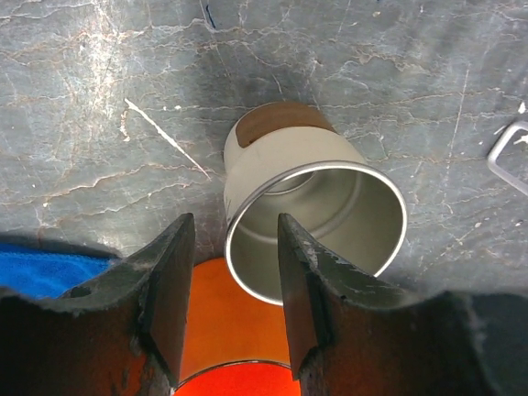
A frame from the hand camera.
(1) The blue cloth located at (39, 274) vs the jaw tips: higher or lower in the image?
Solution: lower
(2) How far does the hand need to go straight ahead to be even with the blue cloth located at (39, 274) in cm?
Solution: 2.2
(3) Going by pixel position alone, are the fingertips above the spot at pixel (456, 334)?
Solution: yes
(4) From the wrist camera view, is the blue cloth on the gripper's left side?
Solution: yes
